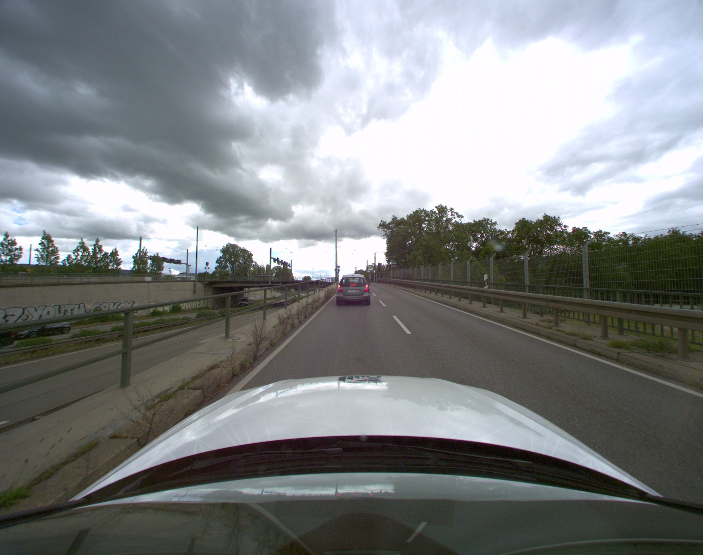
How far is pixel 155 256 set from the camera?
61.1m

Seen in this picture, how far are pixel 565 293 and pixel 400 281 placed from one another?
22.8m

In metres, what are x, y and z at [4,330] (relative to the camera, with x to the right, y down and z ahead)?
(-2.87, 0.44, 2.14)

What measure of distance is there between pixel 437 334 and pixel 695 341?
4483mm

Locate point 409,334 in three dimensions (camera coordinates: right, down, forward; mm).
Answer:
(1392, 1506, 6915)

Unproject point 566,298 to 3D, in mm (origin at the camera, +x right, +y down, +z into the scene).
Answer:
(5157, 552, 6455)

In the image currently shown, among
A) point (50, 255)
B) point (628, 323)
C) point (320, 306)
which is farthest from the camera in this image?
point (50, 255)

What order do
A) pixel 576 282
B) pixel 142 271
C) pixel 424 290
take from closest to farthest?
pixel 576 282 → pixel 424 290 → pixel 142 271

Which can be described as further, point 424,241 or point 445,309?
point 424,241

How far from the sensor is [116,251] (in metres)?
50.6

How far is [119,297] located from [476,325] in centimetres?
4887

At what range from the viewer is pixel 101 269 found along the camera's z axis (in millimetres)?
52101

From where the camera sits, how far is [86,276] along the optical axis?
44042 millimetres

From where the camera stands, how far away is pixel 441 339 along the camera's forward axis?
6348mm

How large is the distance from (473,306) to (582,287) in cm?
477

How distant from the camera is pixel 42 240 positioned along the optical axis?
38.8 meters

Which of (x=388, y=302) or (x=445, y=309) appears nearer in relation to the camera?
(x=445, y=309)

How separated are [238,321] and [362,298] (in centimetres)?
2694

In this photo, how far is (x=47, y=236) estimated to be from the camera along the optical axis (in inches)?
1547

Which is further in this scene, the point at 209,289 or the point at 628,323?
the point at 209,289

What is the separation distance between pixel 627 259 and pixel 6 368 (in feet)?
86.7

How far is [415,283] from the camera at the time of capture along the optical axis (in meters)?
23.2

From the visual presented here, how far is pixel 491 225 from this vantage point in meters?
65.2
